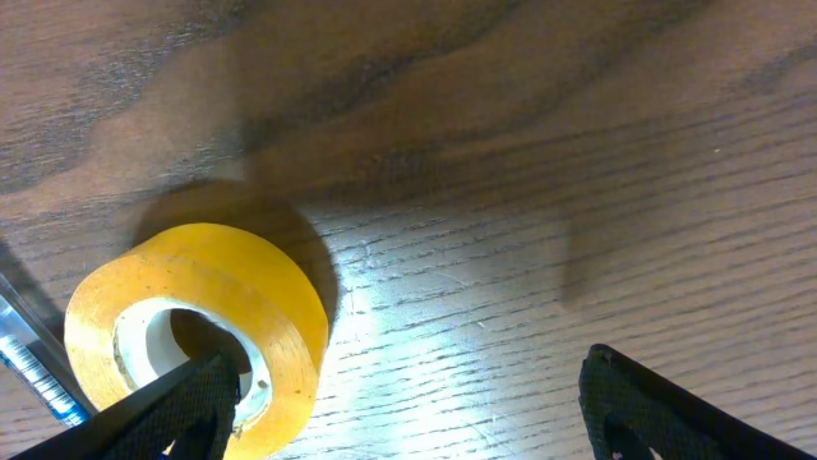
Input: right shift needed to reach the tape roll? Return JSON.
Output: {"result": false}
Input: i need the depth for the tape roll
Measure in mm. Return JSON.
Output: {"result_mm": 79}
Input: Vertical misalignment, gripper frame, to the tape roll: how much and which way, in mm? Return JSON. Count up as positive.
Output: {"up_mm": 31}
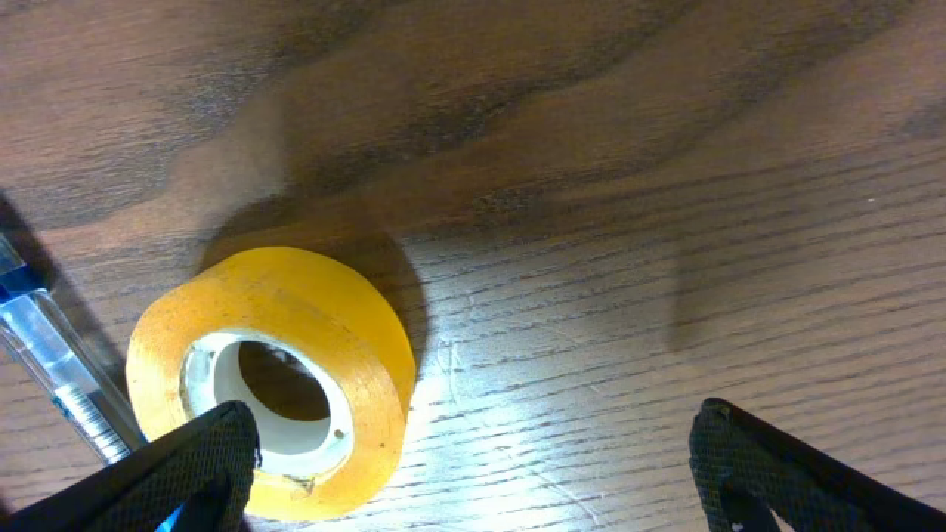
Input: right shift needed to reach the tape roll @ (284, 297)? Return JSON.
Output: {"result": false}
Input: i need the depth for the tape roll
Measure in mm. Return JSON.
Output: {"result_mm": 82}
Input: Vertical misalignment, gripper frame, to the tape roll: how much and which way, in mm? Return JSON. Use signs: + is up.
Output: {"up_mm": 32}
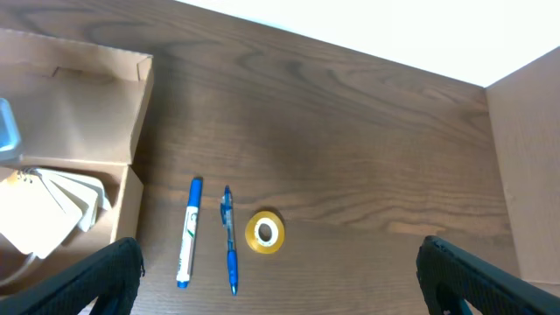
Input: right shift needed to reach the blue pen @ (226, 206)? Return JSON.
Output: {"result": false}
Input: i need the depth for the box @ (76, 84)
Measure in mm. Return JSON.
Output: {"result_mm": 332}
Input: Vertical misalignment, gripper frame, to the box @ (76, 84): how much and which way, in mm? Return JSON. Positive means up.
Output: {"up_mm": 10}
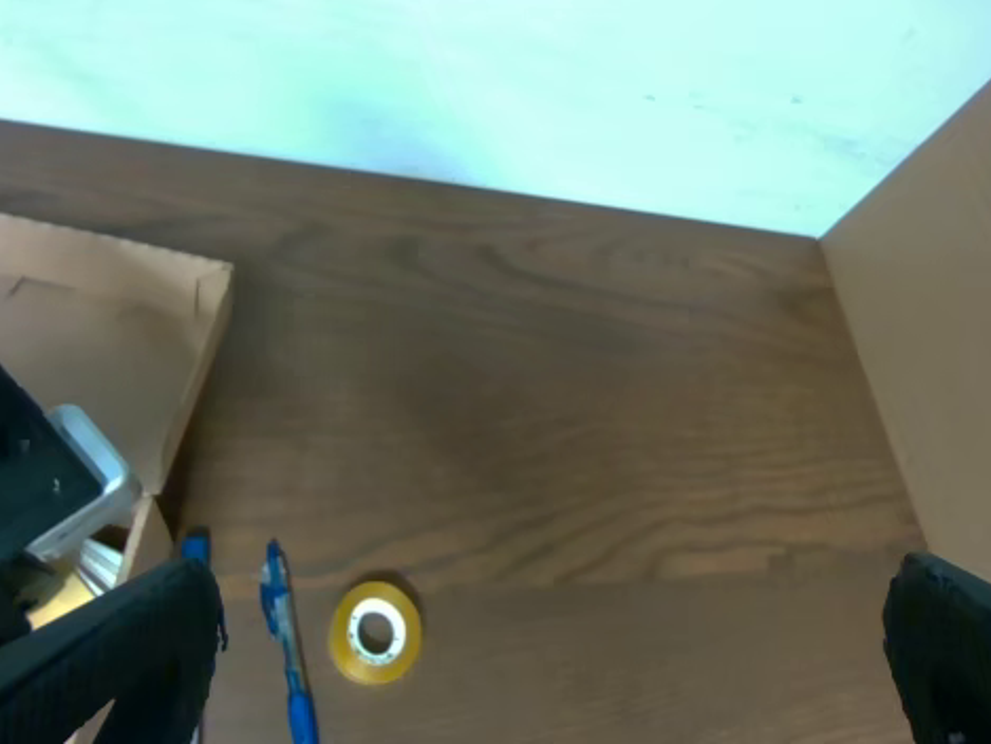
Input: right shift needed to reach the blue pen @ (273, 592)? Return JSON.
Output: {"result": false}
Input: i need the depth for the blue pen @ (273, 592)
Measure in mm. Return JSON.
Output: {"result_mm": 411}
Input: Vertical misalignment, gripper frame, to the tape roll: how much and which way, in mm? Return JSON. Positive means up.
Output: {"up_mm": -258}
